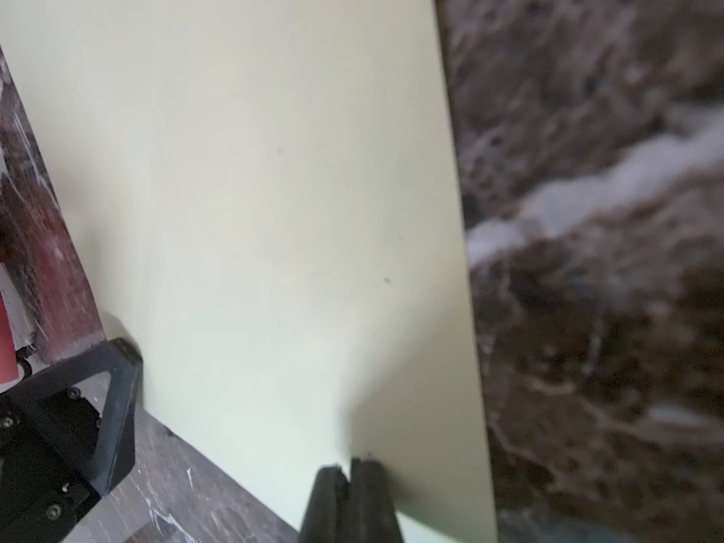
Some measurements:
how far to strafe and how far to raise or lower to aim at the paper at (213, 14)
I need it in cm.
left: 2.5 cm, then up: 8.8 cm
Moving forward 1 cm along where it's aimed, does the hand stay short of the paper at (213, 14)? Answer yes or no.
yes
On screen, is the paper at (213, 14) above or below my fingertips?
above
